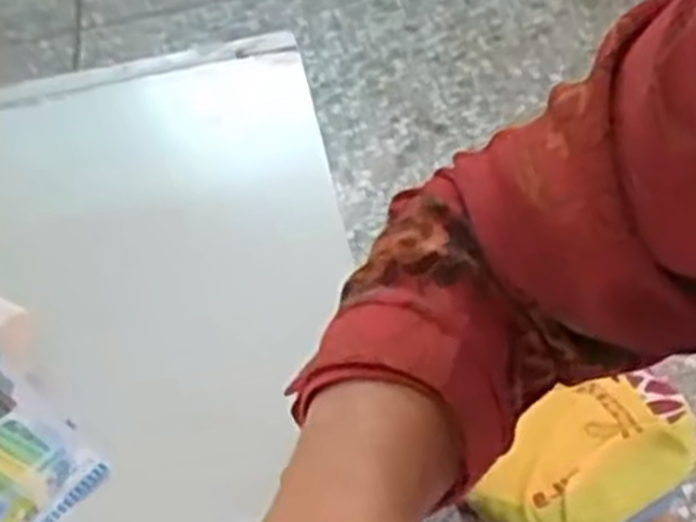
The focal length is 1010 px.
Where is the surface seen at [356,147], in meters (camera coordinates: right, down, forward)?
(0.018, -0.232, 2.085)

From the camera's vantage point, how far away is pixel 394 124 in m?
2.112

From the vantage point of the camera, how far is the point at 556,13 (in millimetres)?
2447

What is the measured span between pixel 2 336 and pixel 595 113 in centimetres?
38.5

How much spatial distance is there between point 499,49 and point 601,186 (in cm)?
209.4

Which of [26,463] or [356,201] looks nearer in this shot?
[26,463]

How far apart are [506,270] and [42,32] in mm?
2471

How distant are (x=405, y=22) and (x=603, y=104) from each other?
2368 millimetres

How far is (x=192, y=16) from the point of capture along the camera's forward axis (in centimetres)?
287.9

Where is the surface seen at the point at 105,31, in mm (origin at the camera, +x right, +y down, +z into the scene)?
(-662, -628, 2772)

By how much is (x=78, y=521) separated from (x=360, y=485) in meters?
0.275

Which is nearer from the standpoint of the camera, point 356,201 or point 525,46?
point 356,201

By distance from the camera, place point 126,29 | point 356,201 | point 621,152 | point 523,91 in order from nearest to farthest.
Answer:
point 621,152, point 356,201, point 523,91, point 126,29

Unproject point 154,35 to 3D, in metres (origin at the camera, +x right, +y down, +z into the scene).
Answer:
(-0.527, -0.614, 2.765)

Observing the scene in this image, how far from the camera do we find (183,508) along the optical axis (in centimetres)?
55.1

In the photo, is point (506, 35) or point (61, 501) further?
point (506, 35)

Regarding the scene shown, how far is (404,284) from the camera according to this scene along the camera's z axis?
0.349 meters

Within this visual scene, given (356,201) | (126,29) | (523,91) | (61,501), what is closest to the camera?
(61,501)

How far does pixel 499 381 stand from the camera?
0.364 meters

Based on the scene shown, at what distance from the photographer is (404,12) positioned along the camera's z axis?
2678mm

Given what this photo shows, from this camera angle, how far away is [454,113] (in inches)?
82.88

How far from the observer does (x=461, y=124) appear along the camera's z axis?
6.794ft

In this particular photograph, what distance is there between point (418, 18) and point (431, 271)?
2341 mm
